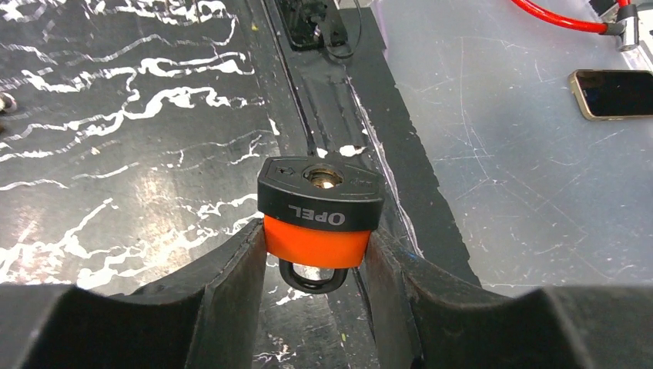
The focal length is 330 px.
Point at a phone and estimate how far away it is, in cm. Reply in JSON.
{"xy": [613, 92], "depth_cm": 45.5}
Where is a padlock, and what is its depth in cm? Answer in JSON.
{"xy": [320, 194], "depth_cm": 11.2}
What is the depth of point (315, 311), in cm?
29.7
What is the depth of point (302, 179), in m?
0.117
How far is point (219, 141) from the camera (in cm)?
32.5
